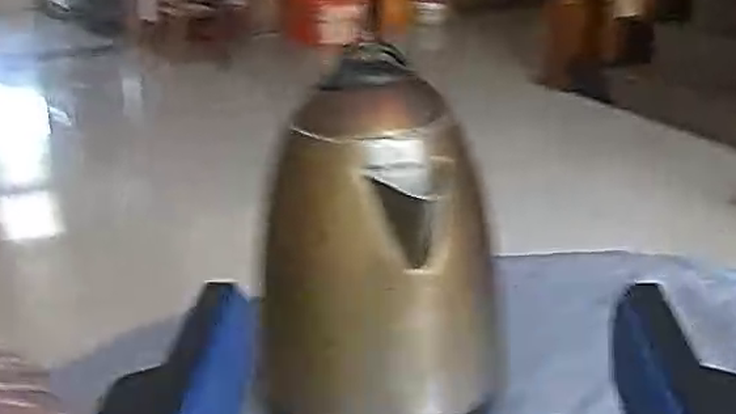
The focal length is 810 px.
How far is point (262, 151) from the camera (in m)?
2.741
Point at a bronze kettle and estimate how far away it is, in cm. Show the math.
Location: (379, 316)
Endpoints: (265, 251), (490, 251)
Span in the image = 490 − 265 = 225 px
Real span ≈ 13.0 cm
Distance = focal length × real span ÷ span in the image = 810 × 13.0 ÷ 225 = 46.8 cm
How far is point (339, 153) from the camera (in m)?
0.432
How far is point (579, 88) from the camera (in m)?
3.355
